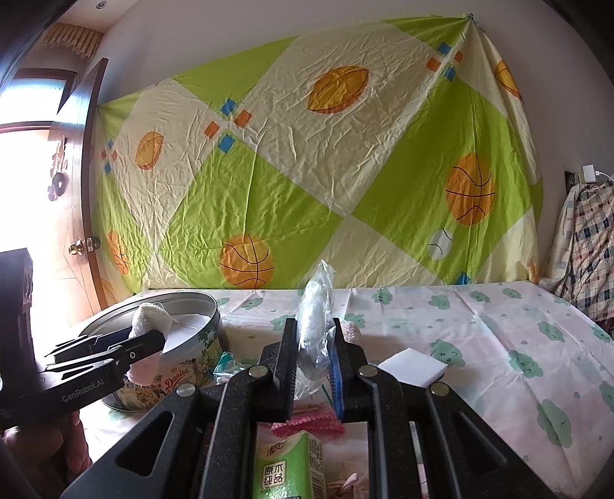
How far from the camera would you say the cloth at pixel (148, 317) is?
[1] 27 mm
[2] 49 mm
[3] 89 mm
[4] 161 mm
4
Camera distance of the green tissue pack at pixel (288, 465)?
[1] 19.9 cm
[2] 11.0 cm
2
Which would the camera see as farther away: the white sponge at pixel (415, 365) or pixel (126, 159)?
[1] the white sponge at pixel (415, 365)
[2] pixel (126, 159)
2
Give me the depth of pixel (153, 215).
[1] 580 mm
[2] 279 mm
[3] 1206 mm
1
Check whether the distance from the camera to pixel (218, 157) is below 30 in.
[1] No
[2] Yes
2
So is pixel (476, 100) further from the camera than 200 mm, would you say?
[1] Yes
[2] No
1
